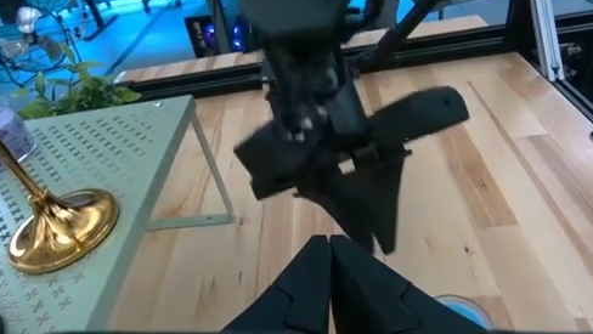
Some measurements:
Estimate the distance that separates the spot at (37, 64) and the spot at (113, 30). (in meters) 0.774 meters
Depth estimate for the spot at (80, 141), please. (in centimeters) 33.9 centimeters
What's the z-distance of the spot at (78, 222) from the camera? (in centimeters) 23.4 centimeters
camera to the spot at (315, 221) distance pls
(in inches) 17.2 inches
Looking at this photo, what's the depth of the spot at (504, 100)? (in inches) 22.2 inches
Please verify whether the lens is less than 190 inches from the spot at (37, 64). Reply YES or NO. YES
